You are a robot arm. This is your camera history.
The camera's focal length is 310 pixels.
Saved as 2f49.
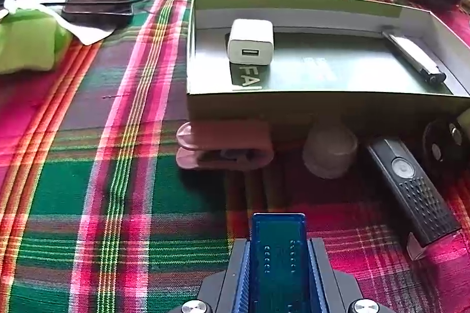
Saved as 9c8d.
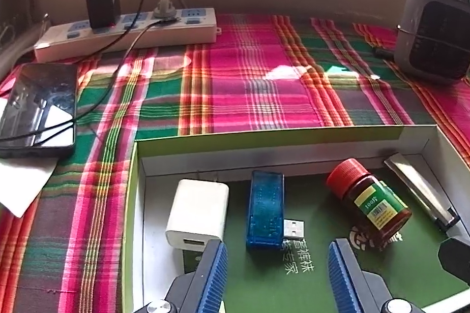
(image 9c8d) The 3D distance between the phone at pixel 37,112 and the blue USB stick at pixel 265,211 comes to 22.4 cm.
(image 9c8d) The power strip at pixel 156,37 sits 34.9 cm from the camera.
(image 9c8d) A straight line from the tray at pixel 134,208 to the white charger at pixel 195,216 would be 3.7 cm long.
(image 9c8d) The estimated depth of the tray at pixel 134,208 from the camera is 16.9 cm.
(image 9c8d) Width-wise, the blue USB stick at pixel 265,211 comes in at 2.2 cm.
